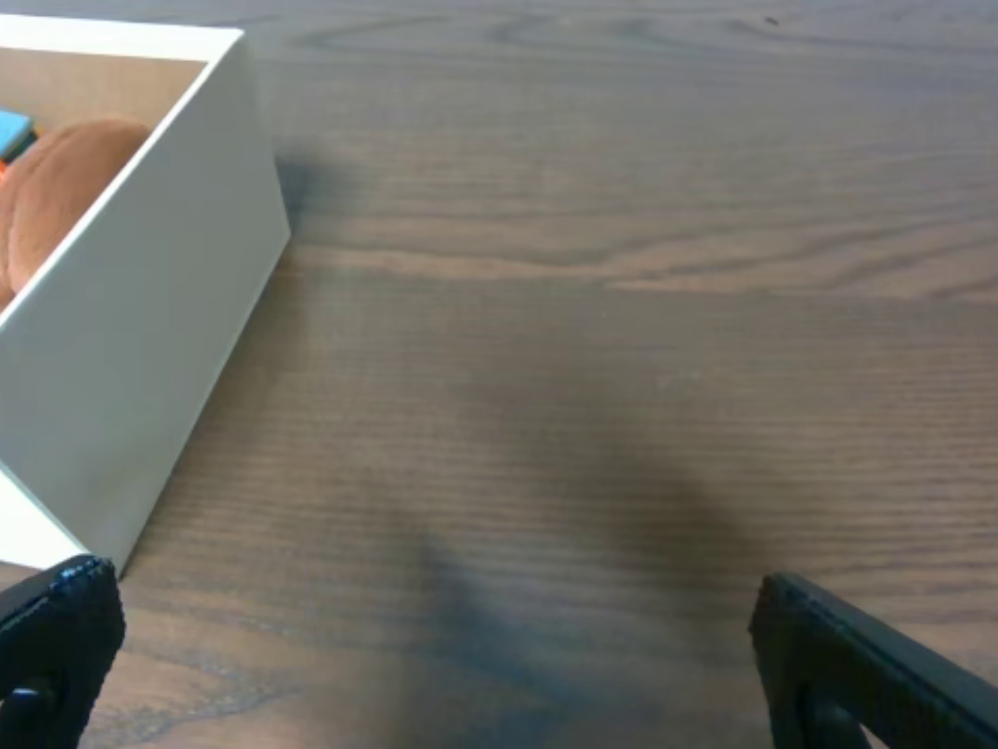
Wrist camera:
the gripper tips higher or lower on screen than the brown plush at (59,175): lower
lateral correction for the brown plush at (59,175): left
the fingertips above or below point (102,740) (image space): above
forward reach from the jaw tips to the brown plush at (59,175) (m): 0.157
